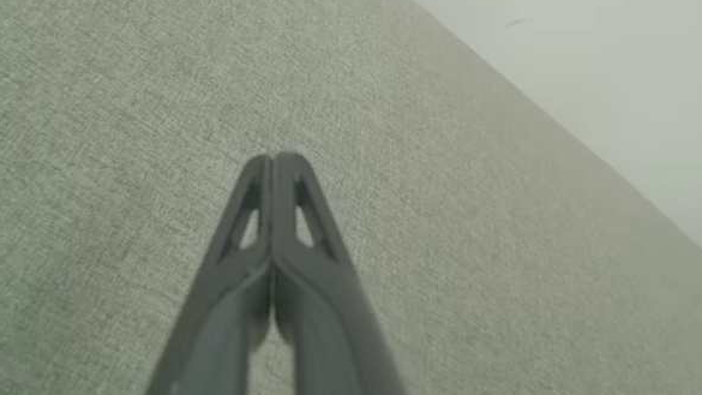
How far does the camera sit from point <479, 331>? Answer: 25.2 cm.
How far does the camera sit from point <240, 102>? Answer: 21.9 cm.
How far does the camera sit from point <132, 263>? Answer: 16.1 cm.
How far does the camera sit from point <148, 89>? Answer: 19.2 cm.
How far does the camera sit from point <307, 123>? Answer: 24.1 cm.
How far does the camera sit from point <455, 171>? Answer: 30.7 cm.
